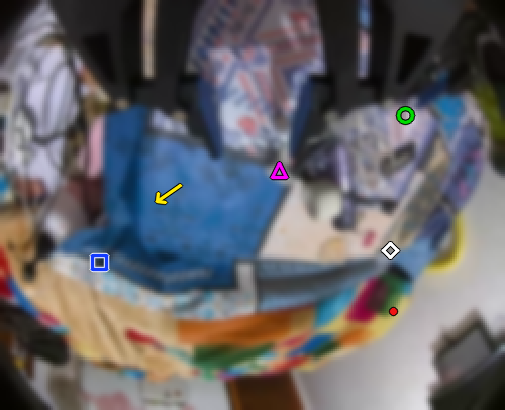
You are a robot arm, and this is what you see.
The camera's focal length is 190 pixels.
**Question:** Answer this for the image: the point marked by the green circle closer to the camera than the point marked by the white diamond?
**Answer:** Yes.

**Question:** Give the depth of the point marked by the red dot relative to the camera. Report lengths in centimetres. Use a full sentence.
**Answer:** Measured from the camera, the point marked by the red dot is 45.8 centimetres away.

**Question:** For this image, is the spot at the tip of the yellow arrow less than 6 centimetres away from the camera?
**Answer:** No.

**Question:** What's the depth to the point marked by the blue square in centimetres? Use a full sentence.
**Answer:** The depth of the point marked by the blue square is 17.9 centimetres.

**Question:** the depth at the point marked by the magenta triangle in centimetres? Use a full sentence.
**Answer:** Looking through the camera, the point marked by the magenta triangle is about 16.6 centimetres away.

